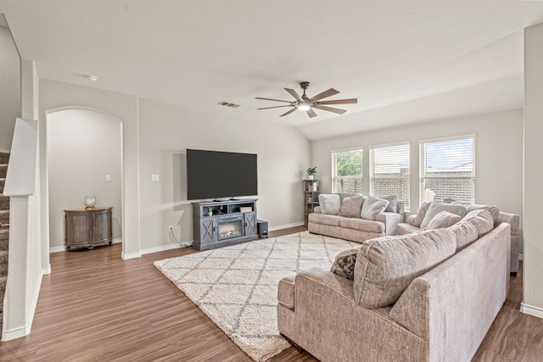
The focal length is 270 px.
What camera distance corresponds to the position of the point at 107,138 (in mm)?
5555

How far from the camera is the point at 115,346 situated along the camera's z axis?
2.12 meters

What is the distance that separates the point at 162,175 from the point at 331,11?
390cm

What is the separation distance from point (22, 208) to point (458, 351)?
11.4ft

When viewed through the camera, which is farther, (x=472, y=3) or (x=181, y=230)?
(x=181, y=230)

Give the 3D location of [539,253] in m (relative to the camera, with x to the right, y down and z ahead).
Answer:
(2.53, 0.68, 2.53)

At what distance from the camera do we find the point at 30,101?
3.11 metres

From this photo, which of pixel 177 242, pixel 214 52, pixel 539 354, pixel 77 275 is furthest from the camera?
pixel 177 242

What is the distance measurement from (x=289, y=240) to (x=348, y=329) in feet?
12.7

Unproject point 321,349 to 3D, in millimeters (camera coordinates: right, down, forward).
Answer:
(334, 1118, 1771)

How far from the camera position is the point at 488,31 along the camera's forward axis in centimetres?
256

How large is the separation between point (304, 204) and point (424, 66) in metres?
4.65

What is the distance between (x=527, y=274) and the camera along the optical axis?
259 centimetres

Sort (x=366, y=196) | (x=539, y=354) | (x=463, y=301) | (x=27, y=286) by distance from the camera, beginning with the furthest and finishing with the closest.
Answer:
1. (x=366, y=196)
2. (x=27, y=286)
3. (x=539, y=354)
4. (x=463, y=301)

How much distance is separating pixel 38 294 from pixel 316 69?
4230 millimetres

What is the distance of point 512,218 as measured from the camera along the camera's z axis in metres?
3.63

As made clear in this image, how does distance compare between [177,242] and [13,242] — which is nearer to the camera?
[13,242]

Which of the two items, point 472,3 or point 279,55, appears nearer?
point 472,3

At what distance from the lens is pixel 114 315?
8.47 ft

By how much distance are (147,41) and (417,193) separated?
17.7 feet

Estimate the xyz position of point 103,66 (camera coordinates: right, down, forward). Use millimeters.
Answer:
(-2069, -1414, 3301)

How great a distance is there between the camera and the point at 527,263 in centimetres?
260

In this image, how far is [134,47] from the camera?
111 inches
